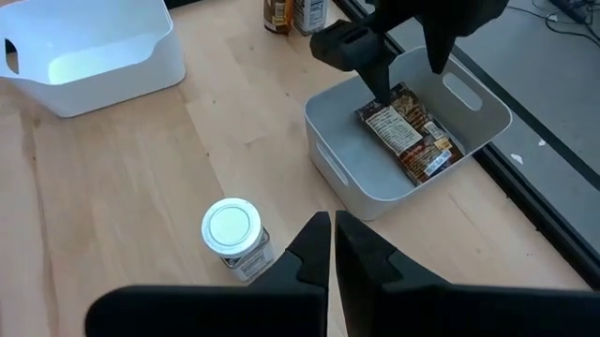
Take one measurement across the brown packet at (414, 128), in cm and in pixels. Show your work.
Real size: about 6.8 cm
Endpoints: (390, 149), (431, 116)
Size in the image = sqrt((431 - 390)^2 + (149 - 116)^2) = 53 px
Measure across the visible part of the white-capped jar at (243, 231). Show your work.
Real size: about 4.0 cm
Endpoints: (218, 255), (259, 217)
Size in the image = sqrt((259 - 218)^2 + (255 - 217)^2) = 56 px
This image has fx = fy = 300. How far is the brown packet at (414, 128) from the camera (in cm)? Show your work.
Depth = focal length * real size / size in the image = 300 * 6.8 / 53 = 38.5 cm
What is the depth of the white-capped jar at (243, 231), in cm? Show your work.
Depth = focal length * real size / size in the image = 300 * 4.0 / 56 = 21.4 cm
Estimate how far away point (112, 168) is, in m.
0.36
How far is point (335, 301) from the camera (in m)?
0.30
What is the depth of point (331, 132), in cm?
38.6
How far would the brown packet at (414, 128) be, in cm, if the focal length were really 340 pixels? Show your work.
Depth = focal length * real size / size in the image = 340 * 6.8 / 53 = 43.6 cm
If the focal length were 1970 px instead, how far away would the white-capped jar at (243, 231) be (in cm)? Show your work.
Depth = focal length * real size / size in the image = 1970 * 4.0 / 56 = 140.7 cm
